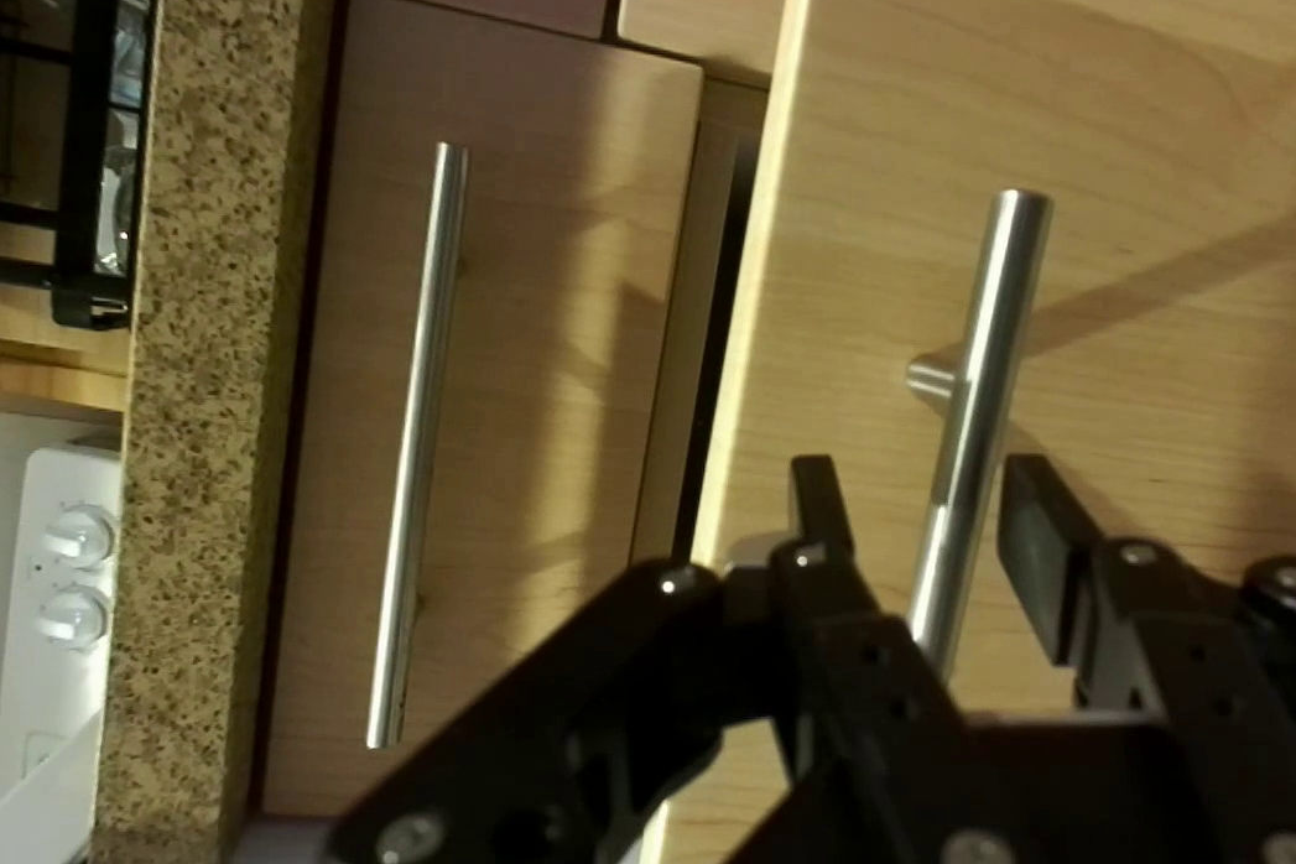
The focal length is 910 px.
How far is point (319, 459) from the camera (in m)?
0.325
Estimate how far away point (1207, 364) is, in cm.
21.8
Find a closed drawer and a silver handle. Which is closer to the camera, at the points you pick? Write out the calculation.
Closed drawer: pixel (555, 343), depth ≈ 33.6 cm
Silver handle: pixel (978, 395), depth ≈ 18.4 cm
Depths: 18.4 < 33.6
Closer: silver handle
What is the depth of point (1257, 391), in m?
0.218
